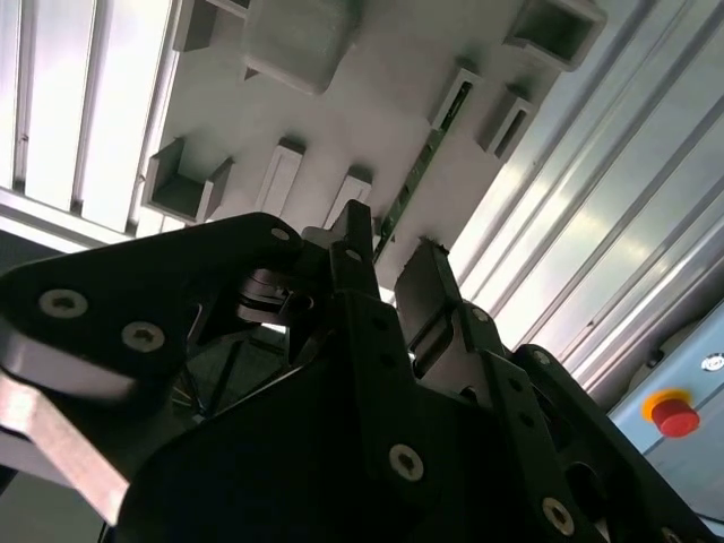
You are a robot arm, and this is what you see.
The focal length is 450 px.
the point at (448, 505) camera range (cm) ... 6.7
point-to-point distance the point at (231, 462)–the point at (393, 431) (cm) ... 2.4
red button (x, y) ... (677, 414)
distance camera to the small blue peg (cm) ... Not in view
